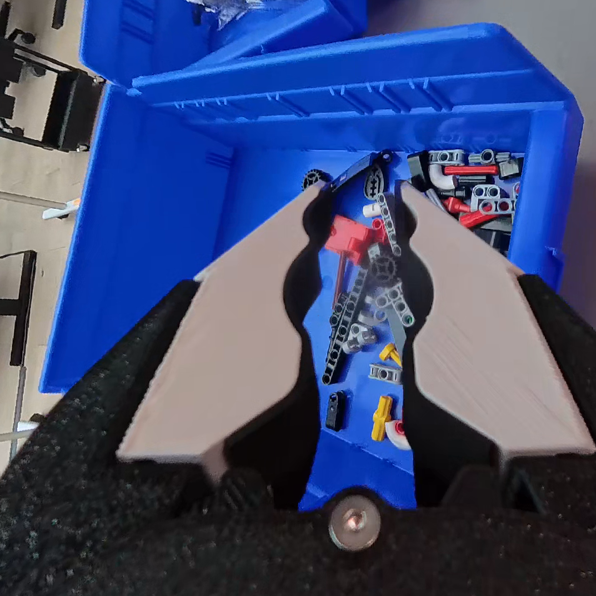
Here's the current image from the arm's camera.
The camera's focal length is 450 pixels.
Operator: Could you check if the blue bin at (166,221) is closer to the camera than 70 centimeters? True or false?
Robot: True
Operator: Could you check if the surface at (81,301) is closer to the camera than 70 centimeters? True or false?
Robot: True
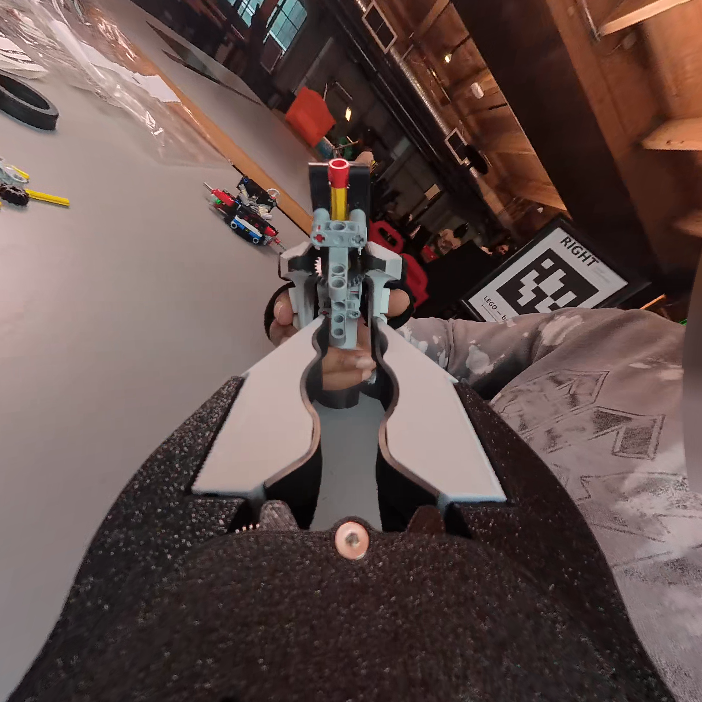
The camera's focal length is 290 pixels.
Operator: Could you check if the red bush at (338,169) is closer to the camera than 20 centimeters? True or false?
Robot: True
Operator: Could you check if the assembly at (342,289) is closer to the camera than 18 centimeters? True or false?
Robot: True
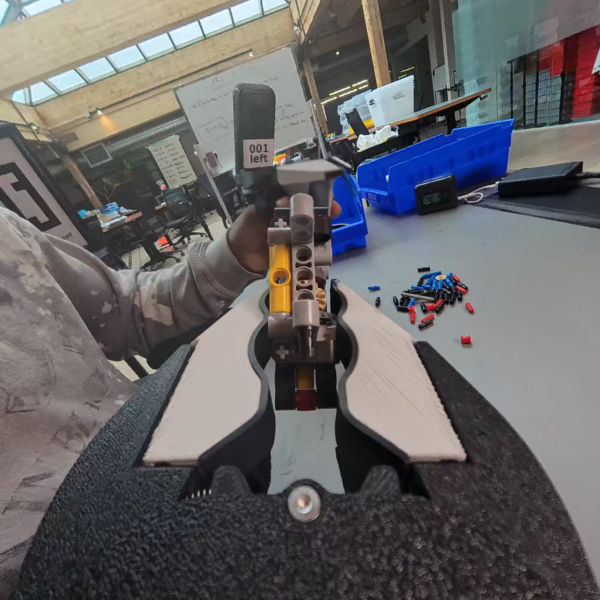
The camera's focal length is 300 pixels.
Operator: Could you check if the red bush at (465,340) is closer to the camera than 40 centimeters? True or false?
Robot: True
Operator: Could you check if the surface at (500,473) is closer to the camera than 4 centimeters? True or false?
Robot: False
